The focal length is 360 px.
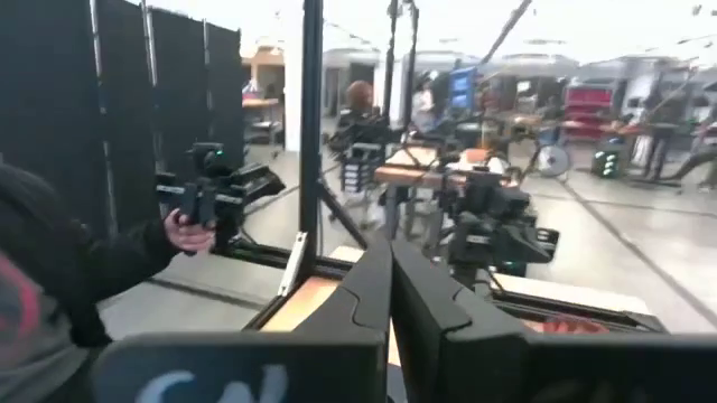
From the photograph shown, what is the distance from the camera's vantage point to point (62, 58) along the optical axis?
2.016m

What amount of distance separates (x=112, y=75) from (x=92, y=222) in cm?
95.2

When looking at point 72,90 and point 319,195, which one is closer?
point 319,195

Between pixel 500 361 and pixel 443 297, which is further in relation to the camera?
pixel 443 297

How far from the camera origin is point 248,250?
97.0 cm

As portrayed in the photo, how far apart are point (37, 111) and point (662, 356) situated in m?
2.649

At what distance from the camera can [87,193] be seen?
7.400ft

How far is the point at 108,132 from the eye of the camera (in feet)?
7.585

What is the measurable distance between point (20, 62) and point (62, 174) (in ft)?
2.026

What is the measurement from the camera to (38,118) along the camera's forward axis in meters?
1.956

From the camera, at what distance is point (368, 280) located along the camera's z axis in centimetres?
7.6

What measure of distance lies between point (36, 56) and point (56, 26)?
0.682ft

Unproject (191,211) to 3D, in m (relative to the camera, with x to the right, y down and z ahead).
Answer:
(-0.329, 0.025, 0.715)

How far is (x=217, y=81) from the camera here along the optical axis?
119.88 inches

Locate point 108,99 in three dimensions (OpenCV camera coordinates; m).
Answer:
(-1.584, -0.633, 2.278)

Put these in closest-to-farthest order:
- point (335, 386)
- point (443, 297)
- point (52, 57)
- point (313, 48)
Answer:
1. point (335, 386)
2. point (443, 297)
3. point (313, 48)
4. point (52, 57)

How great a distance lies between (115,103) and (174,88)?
0.447 meters

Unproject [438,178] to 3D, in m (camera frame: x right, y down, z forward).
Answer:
(0.446, -0.108, 1.966)

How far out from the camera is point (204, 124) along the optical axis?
9.815 feet

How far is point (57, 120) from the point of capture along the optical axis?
6.690 feet

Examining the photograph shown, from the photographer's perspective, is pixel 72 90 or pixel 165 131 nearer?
pixel 72 90

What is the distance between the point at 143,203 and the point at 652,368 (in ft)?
10.001

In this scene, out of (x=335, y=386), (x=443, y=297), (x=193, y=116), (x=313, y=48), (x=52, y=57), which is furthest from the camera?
(x=193, y=116)
